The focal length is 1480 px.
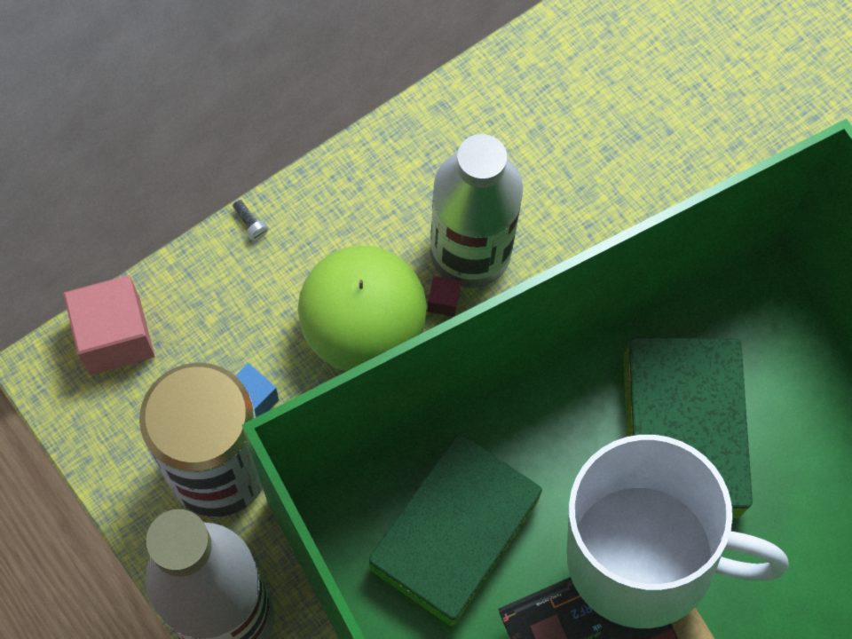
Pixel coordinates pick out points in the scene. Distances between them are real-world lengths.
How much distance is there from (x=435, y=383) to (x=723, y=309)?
0.755 ft

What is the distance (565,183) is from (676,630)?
1.067 ft

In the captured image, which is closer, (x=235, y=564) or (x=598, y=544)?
(x=235, y=564)

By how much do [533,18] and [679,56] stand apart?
111 mm

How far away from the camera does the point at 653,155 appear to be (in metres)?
1.06

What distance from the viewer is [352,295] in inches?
36.82

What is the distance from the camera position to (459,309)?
101.6 centimetres

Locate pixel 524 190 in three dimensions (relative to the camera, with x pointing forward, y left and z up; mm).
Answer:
(1050, -69, 91)

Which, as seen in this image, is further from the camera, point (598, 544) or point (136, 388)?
point (136, 388)

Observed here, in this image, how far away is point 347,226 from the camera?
103.7cm

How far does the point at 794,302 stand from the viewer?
1020 millimetres

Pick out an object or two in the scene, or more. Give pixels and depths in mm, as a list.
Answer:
- can [201,437]: 854 mm

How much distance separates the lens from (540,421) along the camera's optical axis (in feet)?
3.23

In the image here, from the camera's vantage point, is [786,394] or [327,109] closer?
[786,394]

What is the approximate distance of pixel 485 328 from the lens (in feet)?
2.83

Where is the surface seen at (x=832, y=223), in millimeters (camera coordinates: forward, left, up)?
(947, -260, 62)

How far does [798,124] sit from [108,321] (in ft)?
1.67

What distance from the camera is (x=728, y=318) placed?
3.330 ft
